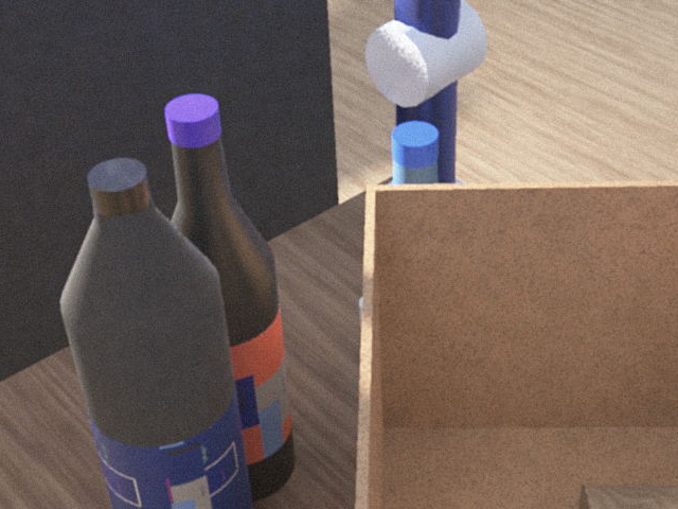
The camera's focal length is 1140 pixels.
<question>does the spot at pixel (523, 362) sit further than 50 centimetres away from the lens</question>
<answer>Yes.</answer>
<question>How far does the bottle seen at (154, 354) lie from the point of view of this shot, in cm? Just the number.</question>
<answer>60.0</answer>
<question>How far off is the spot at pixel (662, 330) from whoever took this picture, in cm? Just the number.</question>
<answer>77.9</answer>
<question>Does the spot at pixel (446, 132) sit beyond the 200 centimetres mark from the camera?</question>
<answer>No.</answer>
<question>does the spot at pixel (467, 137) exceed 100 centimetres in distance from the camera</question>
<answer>Yes.</answer>
